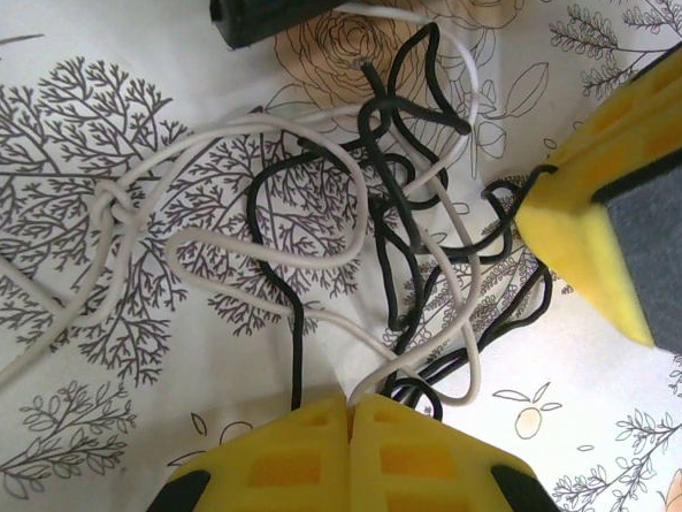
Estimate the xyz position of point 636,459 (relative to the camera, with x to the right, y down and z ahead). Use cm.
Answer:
(8.5, 5.8, 12.7)

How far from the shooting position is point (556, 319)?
119mm

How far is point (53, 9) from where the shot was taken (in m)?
0.08

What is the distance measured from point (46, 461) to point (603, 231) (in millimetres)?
104

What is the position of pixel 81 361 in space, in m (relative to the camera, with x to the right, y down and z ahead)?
(-0.047, 0.019, 0.080)

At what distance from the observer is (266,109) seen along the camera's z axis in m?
0.09

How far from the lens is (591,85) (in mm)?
126

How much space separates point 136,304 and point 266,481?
4.0 centimetres

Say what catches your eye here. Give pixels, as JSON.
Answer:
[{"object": "thin whitish cord", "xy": [257, 129]}]

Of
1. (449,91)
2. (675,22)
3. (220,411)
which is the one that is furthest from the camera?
(675,22)

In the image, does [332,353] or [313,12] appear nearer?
[313,12]

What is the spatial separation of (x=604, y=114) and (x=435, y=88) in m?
0.04

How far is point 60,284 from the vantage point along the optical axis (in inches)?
3.14

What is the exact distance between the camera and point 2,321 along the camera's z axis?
0.08m

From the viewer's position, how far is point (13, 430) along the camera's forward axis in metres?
0.08

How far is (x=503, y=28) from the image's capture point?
0.12 metres

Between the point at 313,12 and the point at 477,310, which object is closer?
the point at 313,12

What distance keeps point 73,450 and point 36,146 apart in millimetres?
55
